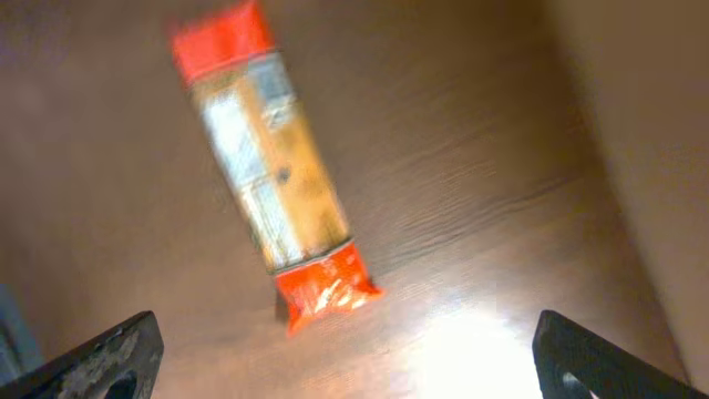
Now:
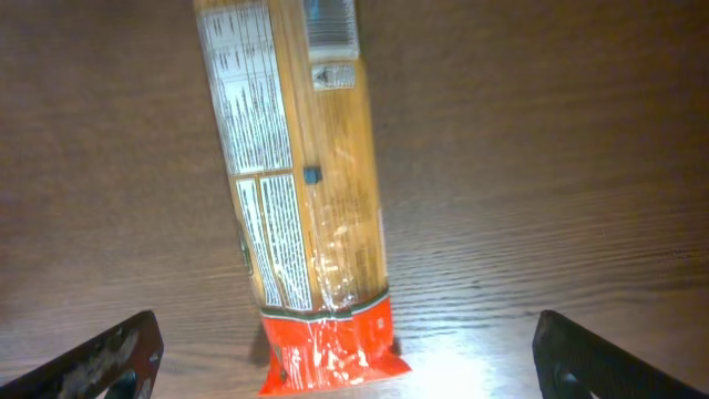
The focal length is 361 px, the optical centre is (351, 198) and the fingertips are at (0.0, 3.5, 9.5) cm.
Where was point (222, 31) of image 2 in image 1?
[215, 108]
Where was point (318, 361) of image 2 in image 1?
[316, 291]
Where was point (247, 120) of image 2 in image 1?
[238, 155]
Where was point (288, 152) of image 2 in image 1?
[265, 166]
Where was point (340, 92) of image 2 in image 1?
[288, 122]
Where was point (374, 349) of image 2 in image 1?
[351, 278]
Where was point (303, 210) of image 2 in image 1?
[282, 198]
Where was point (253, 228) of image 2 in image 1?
[256, 220]
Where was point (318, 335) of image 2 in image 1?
[310, 274]
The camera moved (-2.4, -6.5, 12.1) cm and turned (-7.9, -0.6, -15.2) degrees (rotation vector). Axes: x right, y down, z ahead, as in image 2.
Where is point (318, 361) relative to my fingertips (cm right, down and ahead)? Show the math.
In image 1: (316, 291)
Lens distortion: small
Corrected for the turn = (316, 291) rotated by (7.9, 0.6, 15.2) degrees = (304, 228)
Parallax in y = 228 - 361 = -133 px
Pixels from centre = 228 - 198 = 30 px
Depth = (focal length · move down - pixels from centre · move ahead) / parallax = (361 · (-6.5) - 30 · 12.1) / (-133) = (-2346.5 - 363) / (-133) = -2709.5 / (-133) = 20.4 cm
Right of the camera = (x - centre x) · depth / focal length = (318 - 351) · 20.4 / 361 = -1.9 cm
Down from the camera = (y - centre y) · depth / focal length = (361 - 198) · 20.4 / 361 = 9.2 cm
Offset = (right, down, depth) - fingertips = (-1.9, 9.2, 20.4) - (0.0, 3.5, 9.5) = (-1.9, 5.7, 10.9) cm
Between the fingers? no
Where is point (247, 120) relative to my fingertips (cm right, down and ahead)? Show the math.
In image 1: (238, 155)
Lens distortion: small
Corrected for the turn = (238, 155) rotated by (7.9, 0.6, 15.2) degrees = (261, 75)
Parallax in y = 75 - 120 = -45 px
Pixels from centre = 75 - 198 = -123 px
Depth = (focal length · move down - pixels from centre · move ahead) / parallax = (361 · (-6.5) - (-123) · 12.1) / (-45) = (-2346.5 - (-1488.3)) / (-45) = -858.2 / (-45) = 19.1 cm
Right of the camera = (x - centre x) · depth / focal length = (247 - 351) · 19.1 / 361 = -5.5 cm
Down from the camera = (y - centre y) · depth / focal length = (120 - 198) · 19.1 / 361 = -4.1 cm
Offset = (right, down, depth) - fingertips = (-5.5, -4.1, 19.1) - (0.0, 3.5, 9.5) = (-5.5, -7.6, 9.6) cm
Between the fingers? no
